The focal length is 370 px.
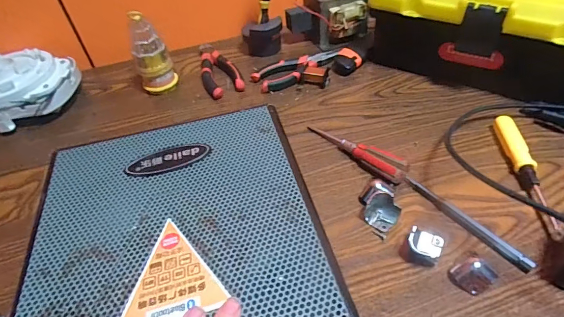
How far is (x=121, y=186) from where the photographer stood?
11.33 inches

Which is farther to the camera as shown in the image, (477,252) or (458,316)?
(477,252)

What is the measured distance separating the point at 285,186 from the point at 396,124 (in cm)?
24.0

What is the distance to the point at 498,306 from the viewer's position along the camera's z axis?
0.300 metres

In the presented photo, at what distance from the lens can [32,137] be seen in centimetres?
47.7

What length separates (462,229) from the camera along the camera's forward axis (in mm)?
350

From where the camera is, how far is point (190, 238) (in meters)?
0.250

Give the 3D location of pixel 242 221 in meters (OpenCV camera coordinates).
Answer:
(-0.028, 0.044, 0.257)

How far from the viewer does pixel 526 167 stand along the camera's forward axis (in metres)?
0.378

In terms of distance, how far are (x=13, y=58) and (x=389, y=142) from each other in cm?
49.4

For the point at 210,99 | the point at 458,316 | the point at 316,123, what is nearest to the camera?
the point at 458,316

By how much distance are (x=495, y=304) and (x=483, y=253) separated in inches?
1.79

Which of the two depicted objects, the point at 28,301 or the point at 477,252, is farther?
the point at 477,252

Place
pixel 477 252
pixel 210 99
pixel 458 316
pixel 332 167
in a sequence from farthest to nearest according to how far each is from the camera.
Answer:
pixel 210 99, pixel 332 167, pixel 477 252, pixel 458 316

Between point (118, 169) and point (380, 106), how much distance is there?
0.334 m

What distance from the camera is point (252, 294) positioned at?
21.7cm

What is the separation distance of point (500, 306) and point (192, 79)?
46.7 centimetres

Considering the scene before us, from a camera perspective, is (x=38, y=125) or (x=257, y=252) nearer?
(x=257, y=252)

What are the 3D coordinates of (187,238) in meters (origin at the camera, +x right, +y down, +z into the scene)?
(-0.064, 0.054, 0.249)

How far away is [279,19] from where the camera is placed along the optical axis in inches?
22.56

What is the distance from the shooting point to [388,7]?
1.562 feet

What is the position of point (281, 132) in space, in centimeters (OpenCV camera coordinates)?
(-0.1, -2.3, 32.5)

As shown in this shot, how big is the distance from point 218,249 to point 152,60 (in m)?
0.343
